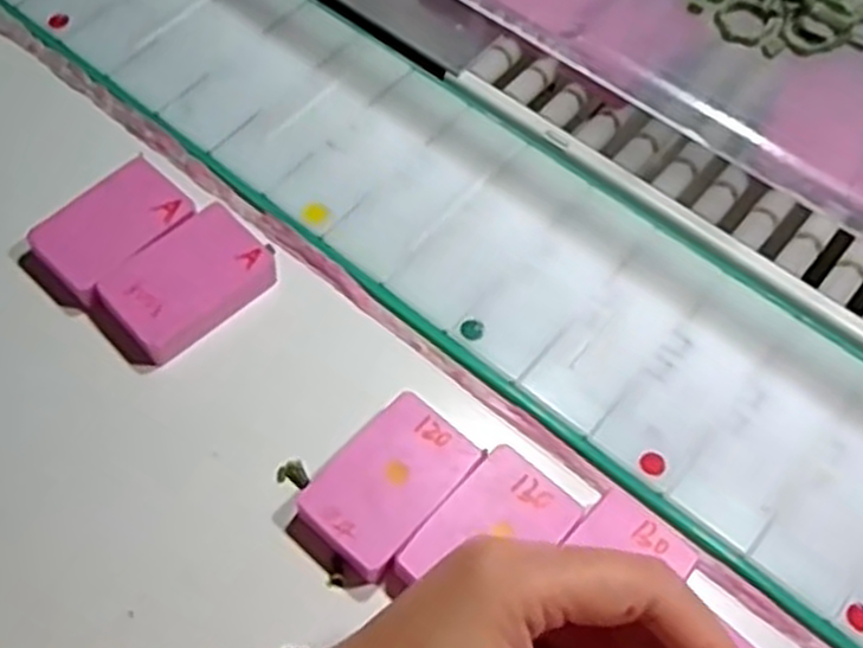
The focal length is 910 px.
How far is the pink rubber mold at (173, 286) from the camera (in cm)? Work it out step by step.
Edges: (110, 339), (254, 235)
True size ≈ 8.1 cm
Size in pixels = √((254 - 110)² + (339 - 235)²) = 178 px
Distance = focal length × true size / size in pixels = 910 × 8.1 / 178 = 41.4 cm
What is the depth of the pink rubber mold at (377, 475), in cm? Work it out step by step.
Edges: (441, 417), (318, 561)
True size ≈ 7.7 cm
Size in pixels = √((441 - 318)² + (561 - 417)²) = 189 px
Distance = focal length × true size / size in pixels = 910 × 7.7 / 189 = 37.1 cm
